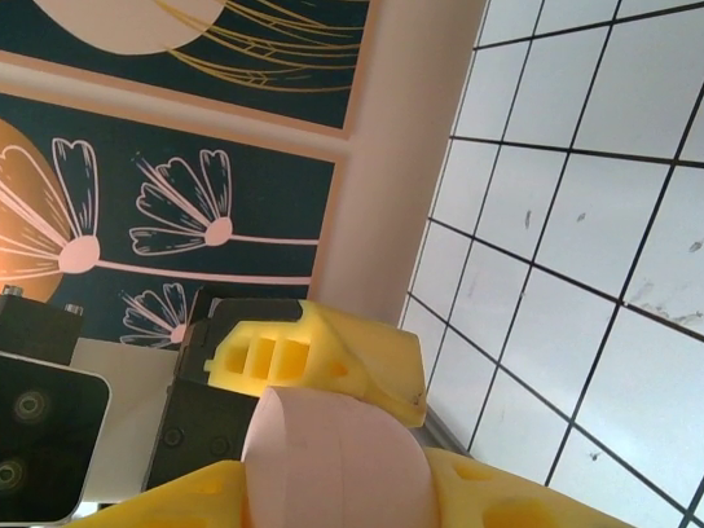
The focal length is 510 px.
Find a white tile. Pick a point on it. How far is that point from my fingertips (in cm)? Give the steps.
Where the fingertips would meet: pixel (333, 483), depth ≈ 9.3 cm
White tile: pixel (660, 403), depth ≈ 32.8 cm
Forward = object depth − fingertip depth = 32.8 − 9.3 = 23.5 cm
Right of the fingertips ≈ 21.7 cm
Down from the fingertips ≈ 3.5 cm
Straight-line distance = √(forward² + right² + down²) = √(23.5² + 21.7² + 3.5²) = 32.2 cm
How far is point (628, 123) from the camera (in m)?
0.376
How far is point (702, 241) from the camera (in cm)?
31.5
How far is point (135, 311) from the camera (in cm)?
66.0
